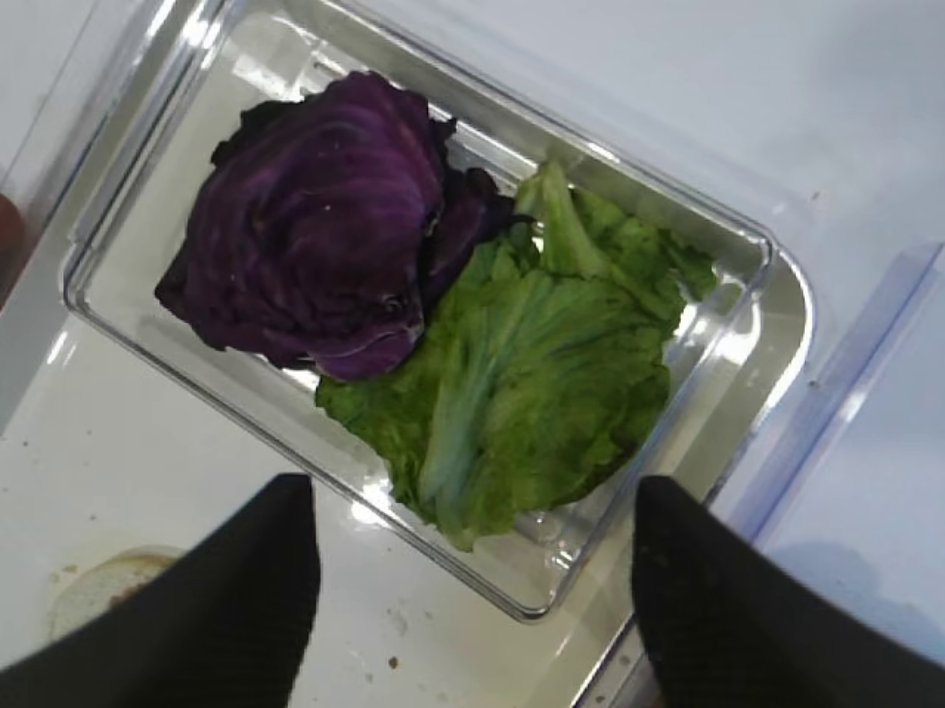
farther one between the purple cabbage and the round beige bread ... round beige bread
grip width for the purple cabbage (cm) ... 10
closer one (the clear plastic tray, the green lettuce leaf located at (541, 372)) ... green lettuce leaf
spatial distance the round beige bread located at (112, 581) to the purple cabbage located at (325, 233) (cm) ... 16
